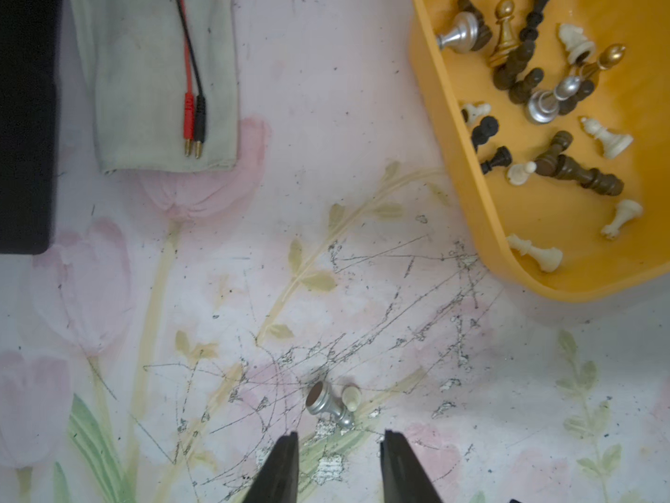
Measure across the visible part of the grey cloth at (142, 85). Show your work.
Physical span: about 11.1 cm
Opposite edges: (87, 86), (236, 85)
Span in pixels = sqrt((236 - 87)^2 + (86 - 85)^2) = 149 px
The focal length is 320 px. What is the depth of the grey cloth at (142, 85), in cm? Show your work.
Distance = focal length * physical span / span in pixels = 320 * 11.1 / 149 = 23.8 cm
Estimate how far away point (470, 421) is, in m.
0.260
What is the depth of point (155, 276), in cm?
25.9
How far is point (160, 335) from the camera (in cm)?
25.9
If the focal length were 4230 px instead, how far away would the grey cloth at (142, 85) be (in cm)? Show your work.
Distance = focal length * physical span / span in pixels = 4230 * 11.1 / 149 = 315.1 cm
